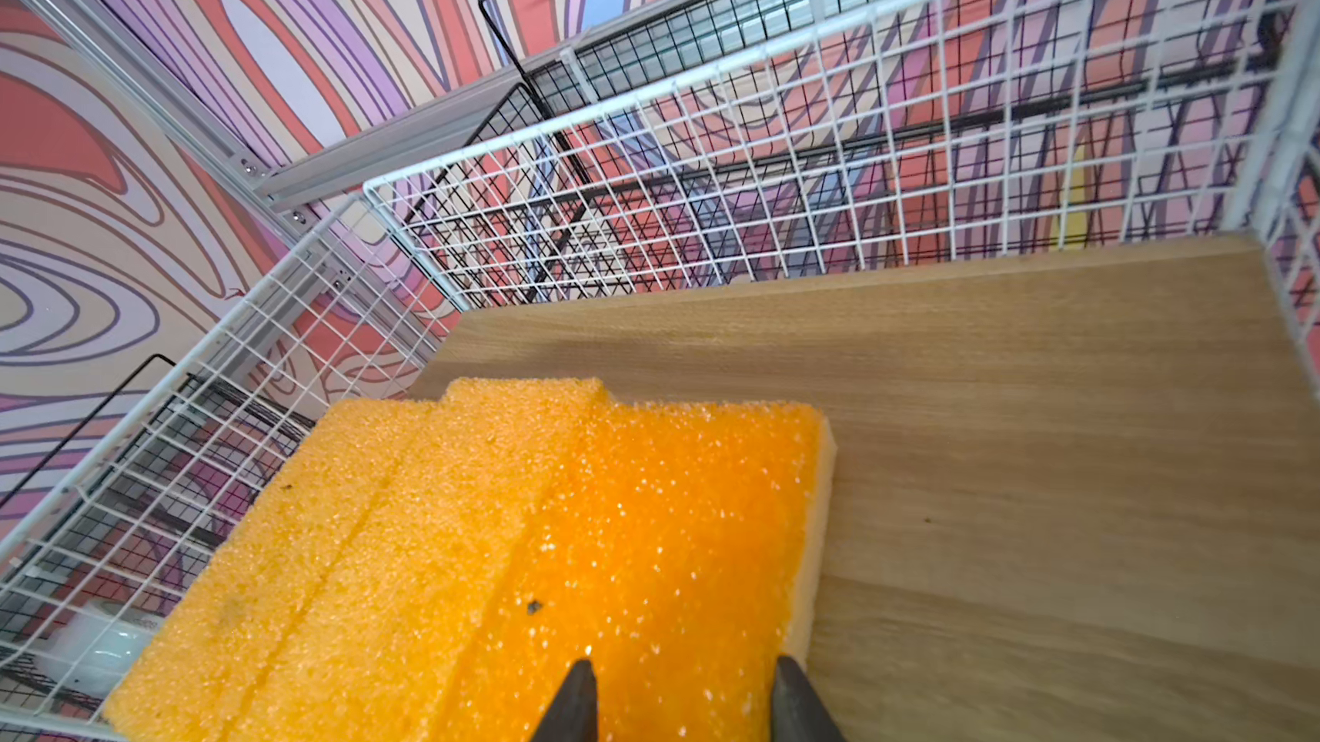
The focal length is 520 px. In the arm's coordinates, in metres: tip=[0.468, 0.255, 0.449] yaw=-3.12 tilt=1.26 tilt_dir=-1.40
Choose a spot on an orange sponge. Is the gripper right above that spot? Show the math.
Orange sponge: at (184, 693)
Spot straight below the gripper: (671, 689)
Gap right in the image ≈ -0.156 m
Gap up in the image ≈ 0.017 m
Image right, in the arm's axes = (cos(yaw), sin(yaw)) = (cos(-3.12), sin(-3.12)) = (-1.000, -0.022)
Image up, in the arm's axes = (-sin(yaw), cos(yaw)) = (0.022, -1.000)
Move = gap right · image right + gap up · image up = -0.156 · (-1.000, -0.022) + 0.017 · (0.022, -1.000) = (0.156, -0.014) m
Target = tip + move = (0.468, 0.255) + (0.156, -0.014) = (0.624, 0.241) m
Distance to move = √(0.156² + (-0.014)²) = 0.157 m
Lined up (within 0.02 m)? 0.157 ≥ 0.02, so no
